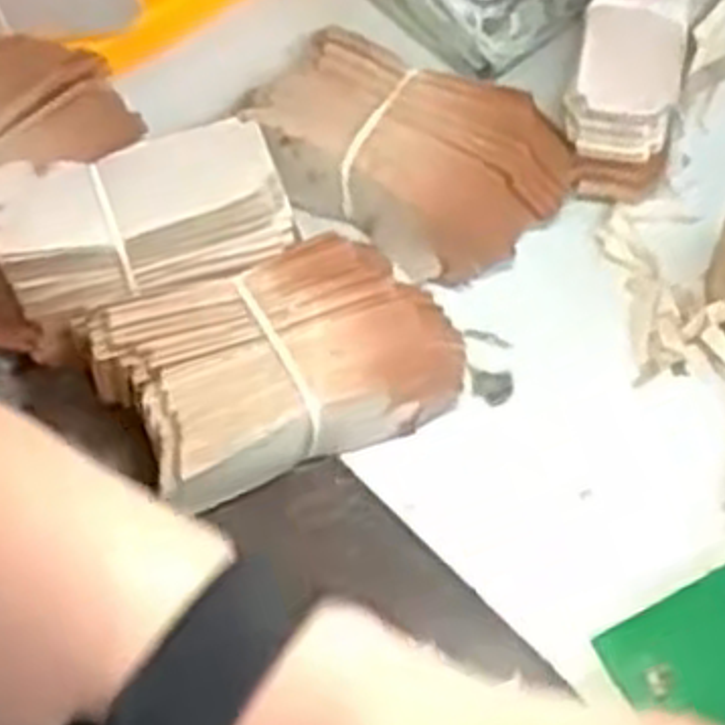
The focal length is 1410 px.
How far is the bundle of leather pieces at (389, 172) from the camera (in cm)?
56.0
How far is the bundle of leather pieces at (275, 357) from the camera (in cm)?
50.8
